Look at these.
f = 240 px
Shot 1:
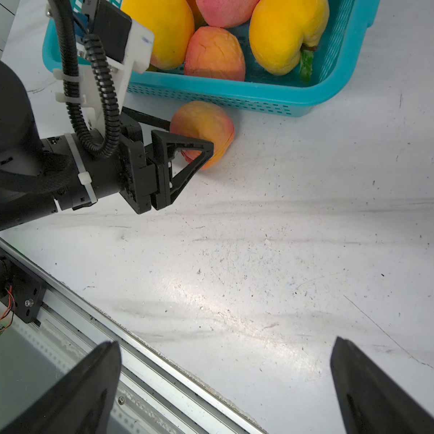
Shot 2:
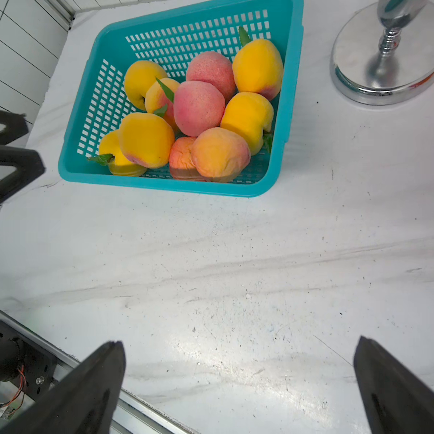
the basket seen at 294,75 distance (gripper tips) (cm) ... 28.2
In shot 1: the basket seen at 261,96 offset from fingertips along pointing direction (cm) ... 15.9
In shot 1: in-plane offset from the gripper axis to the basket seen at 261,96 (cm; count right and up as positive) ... +2.9, +8.2
